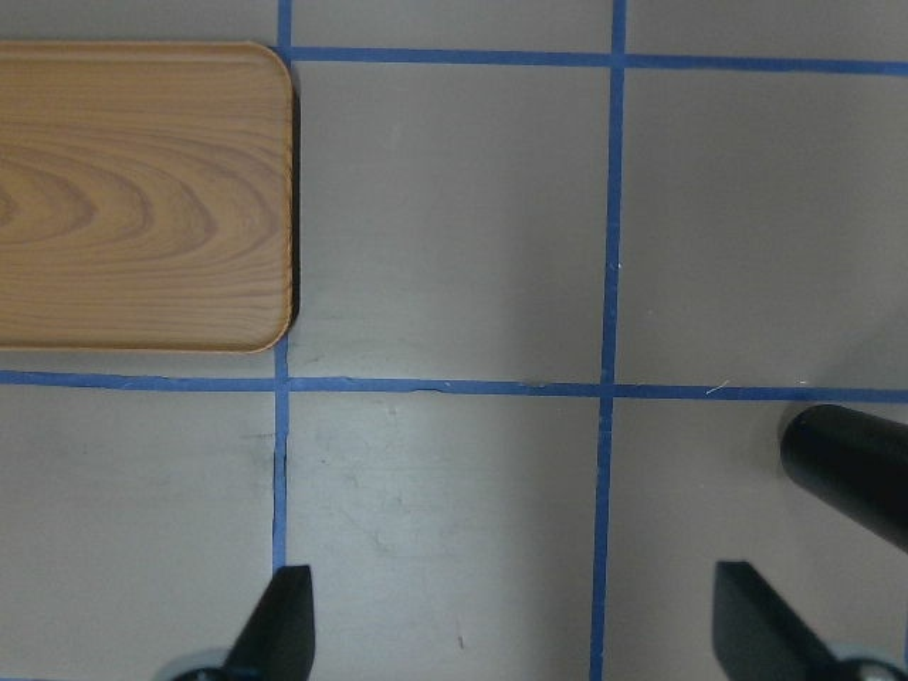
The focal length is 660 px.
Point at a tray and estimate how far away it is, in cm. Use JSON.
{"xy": [146, 152], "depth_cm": 47.6}
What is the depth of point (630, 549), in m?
0.49
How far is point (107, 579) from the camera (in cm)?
49.5
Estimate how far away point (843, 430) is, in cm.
41.5
